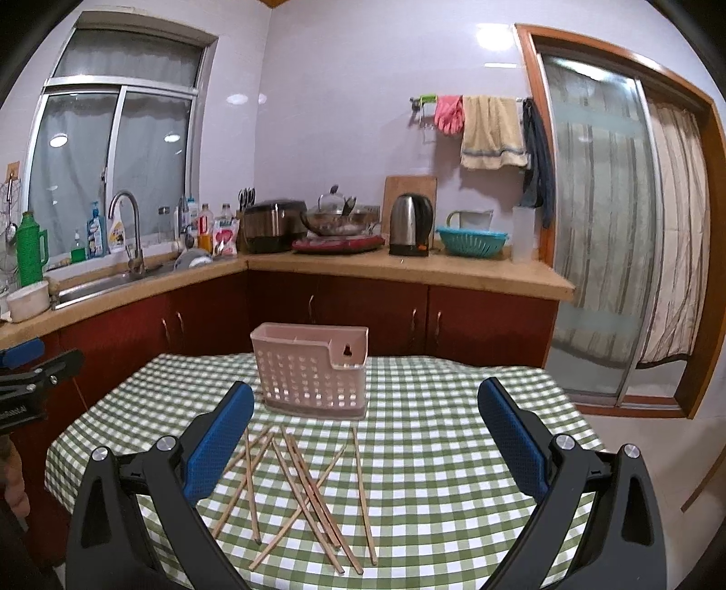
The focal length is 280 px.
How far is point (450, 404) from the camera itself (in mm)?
479

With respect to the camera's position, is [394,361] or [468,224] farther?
[468,224]

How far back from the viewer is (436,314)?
78.3cm

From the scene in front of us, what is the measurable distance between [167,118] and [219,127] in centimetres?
39.0

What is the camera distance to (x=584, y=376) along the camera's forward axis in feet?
4.149

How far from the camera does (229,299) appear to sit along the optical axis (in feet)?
3.284

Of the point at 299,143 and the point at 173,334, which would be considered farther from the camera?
the point at 299,143

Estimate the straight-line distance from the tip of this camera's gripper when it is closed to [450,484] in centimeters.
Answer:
29.0

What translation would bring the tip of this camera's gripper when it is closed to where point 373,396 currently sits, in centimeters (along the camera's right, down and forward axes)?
(1.4, 13.7, 38.5)

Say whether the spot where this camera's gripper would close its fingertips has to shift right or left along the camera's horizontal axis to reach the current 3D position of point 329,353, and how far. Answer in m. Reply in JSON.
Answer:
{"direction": "left", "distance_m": 0.055}

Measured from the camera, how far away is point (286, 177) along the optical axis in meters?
1.539

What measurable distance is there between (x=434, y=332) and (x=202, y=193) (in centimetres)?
146.8

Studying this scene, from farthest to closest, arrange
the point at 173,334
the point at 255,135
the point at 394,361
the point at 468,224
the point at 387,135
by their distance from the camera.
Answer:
the point at 255,135, the point at 387,135, the point at 468,224, the point at 173,334, the point at 394,361

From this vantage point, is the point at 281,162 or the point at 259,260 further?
the point at 281,162

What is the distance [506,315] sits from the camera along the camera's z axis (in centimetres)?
69.4

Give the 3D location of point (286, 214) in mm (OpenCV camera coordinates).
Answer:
(-350, -405, 1156)

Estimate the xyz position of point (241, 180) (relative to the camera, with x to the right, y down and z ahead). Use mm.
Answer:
(-815, -828, 1569)

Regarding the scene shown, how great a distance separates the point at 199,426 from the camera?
0.077m

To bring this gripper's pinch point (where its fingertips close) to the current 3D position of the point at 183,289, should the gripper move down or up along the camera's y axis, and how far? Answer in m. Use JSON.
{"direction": "up", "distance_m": 0.092}

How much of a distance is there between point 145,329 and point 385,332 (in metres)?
0.777

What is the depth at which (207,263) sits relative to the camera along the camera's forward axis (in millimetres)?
969

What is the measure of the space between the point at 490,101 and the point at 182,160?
69.06 inches

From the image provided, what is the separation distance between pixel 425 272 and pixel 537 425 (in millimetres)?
697

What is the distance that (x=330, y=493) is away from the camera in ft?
0.978

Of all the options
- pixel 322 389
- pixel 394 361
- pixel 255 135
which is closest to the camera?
pixel 322 389

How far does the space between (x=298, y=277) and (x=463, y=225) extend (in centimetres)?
66.2

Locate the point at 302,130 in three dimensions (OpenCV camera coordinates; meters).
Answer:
(-0.380, -1.063, 1.407)
